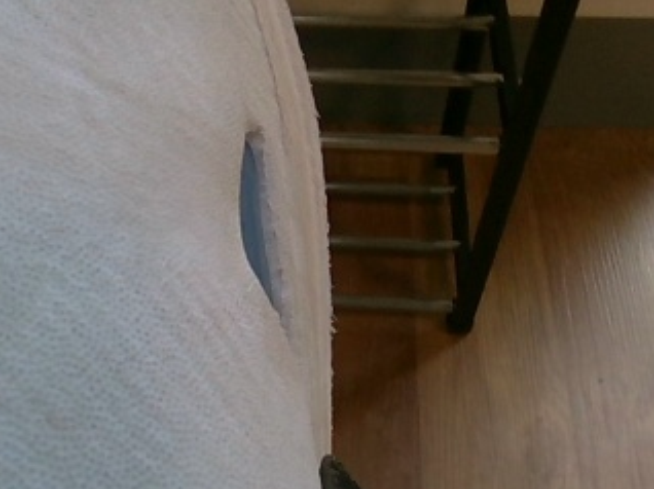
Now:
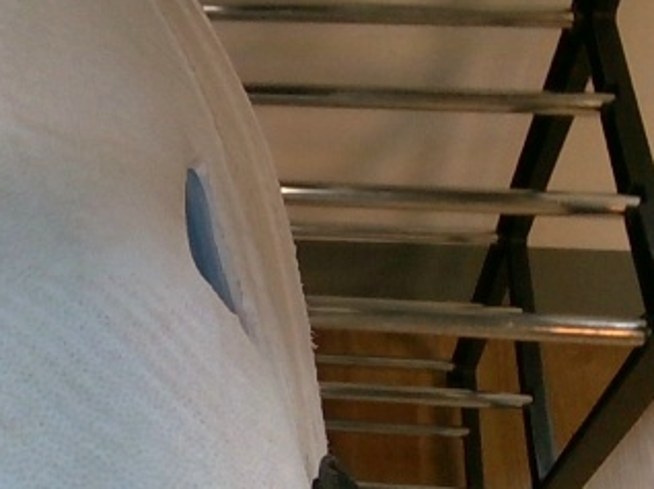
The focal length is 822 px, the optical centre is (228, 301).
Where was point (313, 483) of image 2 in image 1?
on the gripper
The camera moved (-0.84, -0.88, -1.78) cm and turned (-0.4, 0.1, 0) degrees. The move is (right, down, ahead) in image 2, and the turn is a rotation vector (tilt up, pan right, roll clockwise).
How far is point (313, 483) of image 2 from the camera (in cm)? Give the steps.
Match in image 1: it moves with the camera, so can't triangulate
Depth ~ 8.6 cm
